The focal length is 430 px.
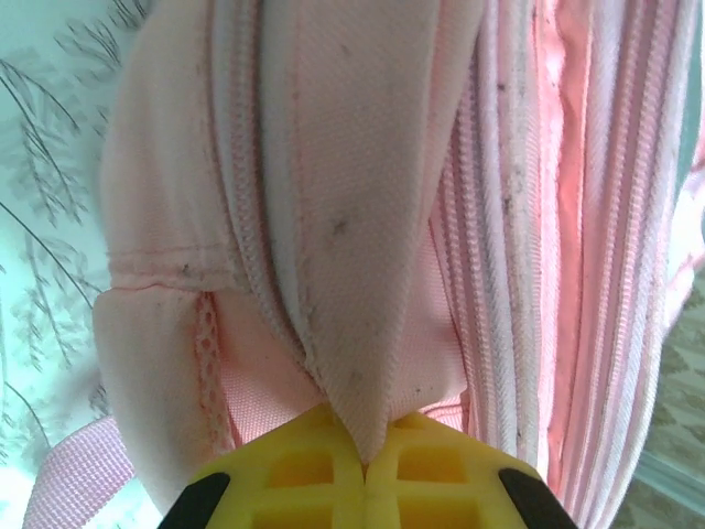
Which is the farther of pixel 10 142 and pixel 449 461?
pixel 10 142

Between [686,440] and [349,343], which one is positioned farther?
[686,440]

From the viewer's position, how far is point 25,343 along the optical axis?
0.134 metres

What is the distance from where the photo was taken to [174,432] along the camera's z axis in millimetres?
85

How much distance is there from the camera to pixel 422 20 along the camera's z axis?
0.185 feet

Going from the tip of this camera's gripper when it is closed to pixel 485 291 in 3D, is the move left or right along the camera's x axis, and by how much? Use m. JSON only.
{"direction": "right", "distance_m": 0.022}

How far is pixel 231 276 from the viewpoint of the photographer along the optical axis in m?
0.074

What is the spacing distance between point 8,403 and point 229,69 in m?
0.139

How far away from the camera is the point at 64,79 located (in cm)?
12.3

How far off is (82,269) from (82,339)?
0.025 metres

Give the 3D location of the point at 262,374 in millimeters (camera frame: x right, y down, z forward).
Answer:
(-19, 22, 85)

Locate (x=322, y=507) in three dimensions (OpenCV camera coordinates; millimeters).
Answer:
(-5, 32, 56)

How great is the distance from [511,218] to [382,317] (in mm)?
32

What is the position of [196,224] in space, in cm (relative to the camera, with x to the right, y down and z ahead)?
(-2.8, -0.7, 7.5)

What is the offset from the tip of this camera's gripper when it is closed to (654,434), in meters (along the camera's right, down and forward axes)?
(0.568, 0.289, 0.717)

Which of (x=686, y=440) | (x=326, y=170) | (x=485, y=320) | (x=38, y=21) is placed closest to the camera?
(x=326, y=170)

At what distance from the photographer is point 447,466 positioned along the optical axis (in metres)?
0.069

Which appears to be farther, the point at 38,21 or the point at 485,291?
the point at 38,21

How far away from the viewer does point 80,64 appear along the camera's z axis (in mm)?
124

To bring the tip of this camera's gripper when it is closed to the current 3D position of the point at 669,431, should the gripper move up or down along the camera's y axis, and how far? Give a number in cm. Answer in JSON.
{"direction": "down", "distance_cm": 27.1}

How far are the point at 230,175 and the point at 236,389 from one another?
4.6cm

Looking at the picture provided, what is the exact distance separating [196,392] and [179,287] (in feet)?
0.069

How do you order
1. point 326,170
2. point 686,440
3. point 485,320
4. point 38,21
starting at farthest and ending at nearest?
point 686,440, point 38,21, point 485,320, point 326,170

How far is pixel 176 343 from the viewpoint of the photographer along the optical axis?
80mm

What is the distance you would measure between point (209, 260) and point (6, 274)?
9.4cm

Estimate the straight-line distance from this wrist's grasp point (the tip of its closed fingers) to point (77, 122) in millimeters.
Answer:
120

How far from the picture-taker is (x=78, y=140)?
129mm
